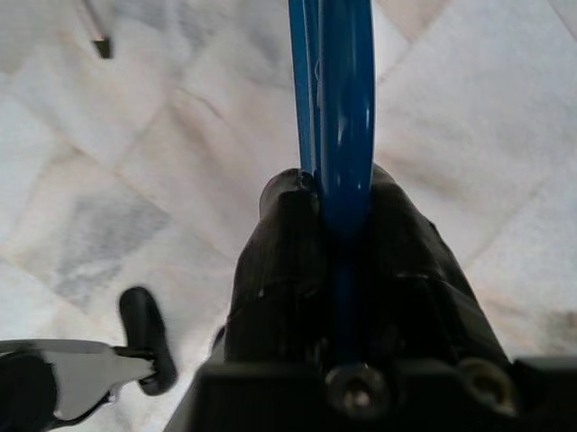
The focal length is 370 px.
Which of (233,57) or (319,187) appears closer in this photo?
(319,187)

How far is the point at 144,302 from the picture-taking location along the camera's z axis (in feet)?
2.108

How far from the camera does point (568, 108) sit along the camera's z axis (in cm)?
61.9

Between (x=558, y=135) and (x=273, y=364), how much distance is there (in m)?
0.744

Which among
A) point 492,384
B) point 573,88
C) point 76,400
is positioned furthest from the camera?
point 573,88

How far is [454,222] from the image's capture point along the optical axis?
24.71 inches

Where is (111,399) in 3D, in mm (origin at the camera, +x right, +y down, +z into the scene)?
(-213, 222, 434)

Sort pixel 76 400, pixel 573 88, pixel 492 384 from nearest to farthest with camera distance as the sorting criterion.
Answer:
pixel 492 384 → pixel 76 400 → pixel 573 88

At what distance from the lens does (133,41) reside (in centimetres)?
66.1

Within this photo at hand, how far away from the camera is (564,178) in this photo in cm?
61.9

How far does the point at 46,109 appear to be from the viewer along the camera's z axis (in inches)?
26.55

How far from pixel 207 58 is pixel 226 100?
8.5 cm

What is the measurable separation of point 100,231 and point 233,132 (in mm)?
304

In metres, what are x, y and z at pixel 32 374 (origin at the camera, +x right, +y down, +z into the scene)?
(-0.236, 0.148, 0.333)

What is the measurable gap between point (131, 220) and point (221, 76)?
12.06 inches

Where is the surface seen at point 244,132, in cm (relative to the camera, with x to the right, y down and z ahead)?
(-7.8, -14.6, 64.7)

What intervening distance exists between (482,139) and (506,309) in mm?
296

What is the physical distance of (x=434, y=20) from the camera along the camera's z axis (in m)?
0.630

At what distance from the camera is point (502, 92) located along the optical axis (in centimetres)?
62.5

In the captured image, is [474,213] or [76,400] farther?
[474,213]

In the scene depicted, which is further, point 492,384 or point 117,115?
point 117,115

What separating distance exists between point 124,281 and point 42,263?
16.4 centimetres

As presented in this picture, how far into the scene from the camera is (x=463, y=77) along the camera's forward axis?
627 mm
